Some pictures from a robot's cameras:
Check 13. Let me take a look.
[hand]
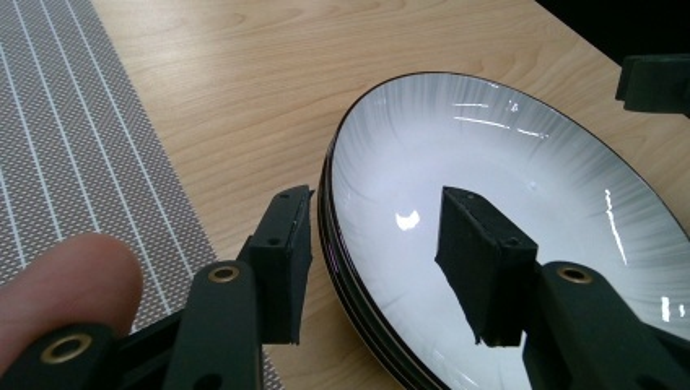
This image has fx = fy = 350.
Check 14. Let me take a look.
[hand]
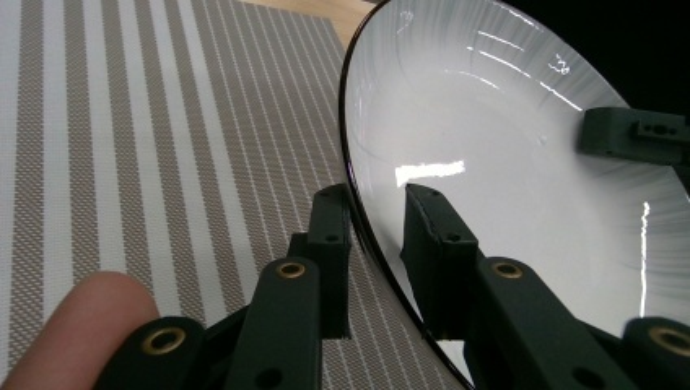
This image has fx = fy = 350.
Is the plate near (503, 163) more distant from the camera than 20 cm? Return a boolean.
False

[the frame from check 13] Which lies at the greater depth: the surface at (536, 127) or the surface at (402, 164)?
surface at (536, 127)

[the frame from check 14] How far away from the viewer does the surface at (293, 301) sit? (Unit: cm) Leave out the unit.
6.0

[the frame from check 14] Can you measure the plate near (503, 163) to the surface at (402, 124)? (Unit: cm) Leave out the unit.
5.5

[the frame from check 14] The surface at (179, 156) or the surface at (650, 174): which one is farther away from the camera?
surface at (179, 156)

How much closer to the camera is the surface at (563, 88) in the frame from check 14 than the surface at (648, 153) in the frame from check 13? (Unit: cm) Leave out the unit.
12.2

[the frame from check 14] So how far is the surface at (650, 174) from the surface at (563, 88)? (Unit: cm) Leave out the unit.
5.8

